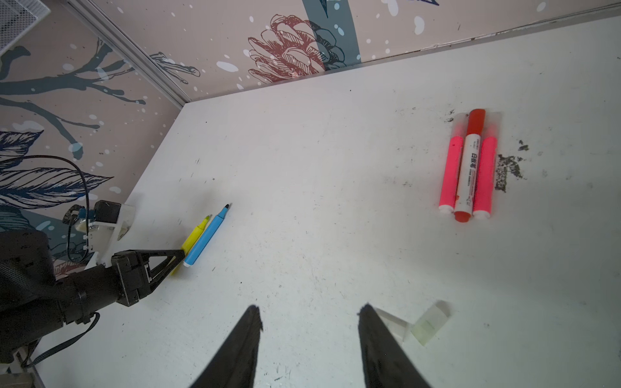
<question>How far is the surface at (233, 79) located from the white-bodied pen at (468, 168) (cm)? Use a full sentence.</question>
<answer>From the surface at (233, 79) to the white-bodied pen at (468, 168) it is 62.2 centimeters.</answer>
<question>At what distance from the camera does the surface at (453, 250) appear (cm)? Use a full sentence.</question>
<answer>Relative to the camera, the surface at (453, 250) sits at a depth of 23.9 centimeters.</answer>
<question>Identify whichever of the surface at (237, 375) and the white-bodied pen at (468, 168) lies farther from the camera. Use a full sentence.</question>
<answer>As for the surface at (237, 375) and the white-bodied pen at (468, 168), the farther away is the white-bodied pen at (468, 168).</answer>
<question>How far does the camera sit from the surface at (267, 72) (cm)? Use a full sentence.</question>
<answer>The surface at (267, 72) has a depth from the camera of 57.8 centimeters.</answer>
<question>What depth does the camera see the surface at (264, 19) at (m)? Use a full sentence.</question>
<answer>Along the camera's viewing axis, the surface at (264, 19) is 0.468 meters out.</answer>
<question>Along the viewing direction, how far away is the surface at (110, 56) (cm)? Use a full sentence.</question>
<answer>The distance from the camera to the surface at (110, 56) is 61.2 centimeters.</answer>
